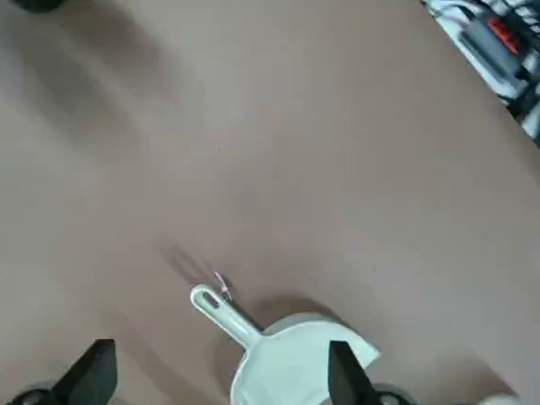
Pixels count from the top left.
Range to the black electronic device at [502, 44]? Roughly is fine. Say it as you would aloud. Five hundred millimetres.
